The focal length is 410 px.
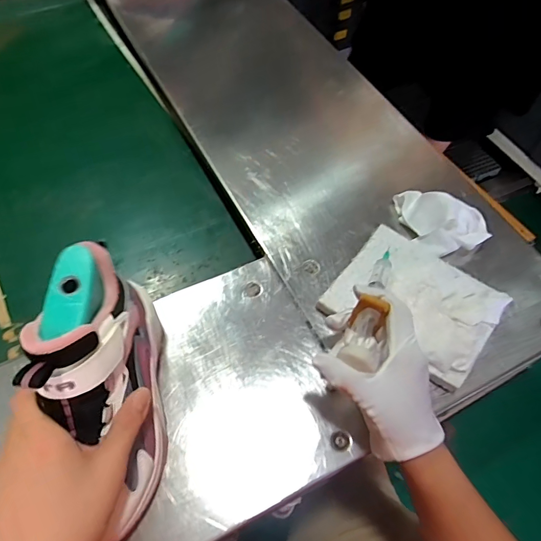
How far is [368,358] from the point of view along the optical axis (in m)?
0.32

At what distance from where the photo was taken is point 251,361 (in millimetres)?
409

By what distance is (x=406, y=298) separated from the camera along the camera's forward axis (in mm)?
430

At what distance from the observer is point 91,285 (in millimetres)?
295

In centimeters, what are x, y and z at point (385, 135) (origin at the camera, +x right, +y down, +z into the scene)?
(17.3, -20.0, 64.3)

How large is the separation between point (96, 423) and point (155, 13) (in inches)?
33.66

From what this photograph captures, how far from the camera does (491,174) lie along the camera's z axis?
174.7cm

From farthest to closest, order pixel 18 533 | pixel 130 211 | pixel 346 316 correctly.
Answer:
pixel 130 211, pixel 346 316, pixel 18 533

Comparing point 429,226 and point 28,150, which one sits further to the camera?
point 28,150

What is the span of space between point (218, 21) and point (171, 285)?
32.07 inches

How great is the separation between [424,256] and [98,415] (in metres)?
0.37

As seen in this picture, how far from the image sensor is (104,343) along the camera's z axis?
28.4cm

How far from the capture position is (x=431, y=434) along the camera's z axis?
1.074ft

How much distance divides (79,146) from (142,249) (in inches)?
8.10

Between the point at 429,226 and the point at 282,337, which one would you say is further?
the point at 429,226

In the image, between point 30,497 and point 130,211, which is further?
point 130,211

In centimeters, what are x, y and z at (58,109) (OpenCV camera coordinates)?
(-33.3, -25.0, 66.1)

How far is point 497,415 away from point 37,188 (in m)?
1.08

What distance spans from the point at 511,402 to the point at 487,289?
27.88 inches

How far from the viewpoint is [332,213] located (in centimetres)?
52.0

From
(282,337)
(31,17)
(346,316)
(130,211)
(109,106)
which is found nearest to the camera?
(346,316)

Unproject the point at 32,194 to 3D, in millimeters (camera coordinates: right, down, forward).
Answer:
(-319, -100, 555)

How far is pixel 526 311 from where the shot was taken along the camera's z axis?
17.64 inches
